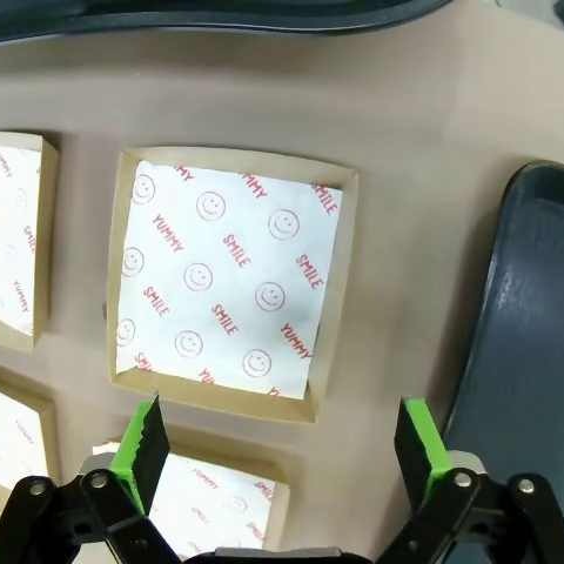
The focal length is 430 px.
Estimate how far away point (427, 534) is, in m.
0.088
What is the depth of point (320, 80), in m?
0.225
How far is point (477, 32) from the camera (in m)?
0.205
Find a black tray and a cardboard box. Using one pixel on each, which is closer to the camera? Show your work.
Black tray: pixel (551, 400), depth: about 24.0 cm
Cardboard box: pixel (181, 390), depth: about 27.1 cm
Compare the depths: 24.0 < 27.1
Closer: black tray
